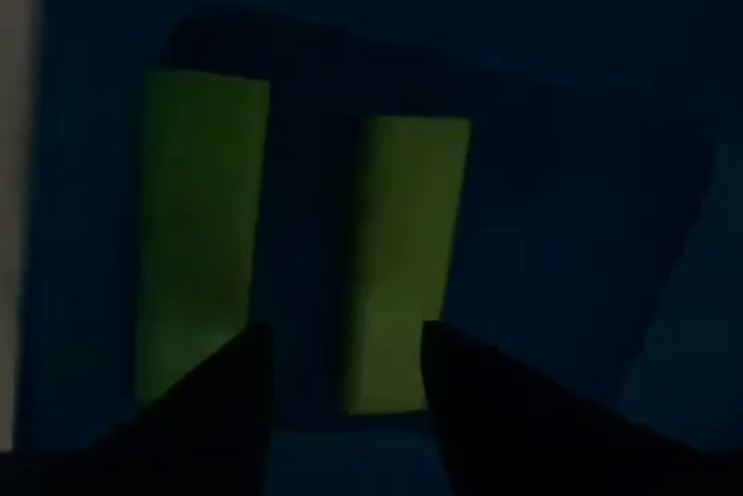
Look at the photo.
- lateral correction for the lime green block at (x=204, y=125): Left: 1 inch.
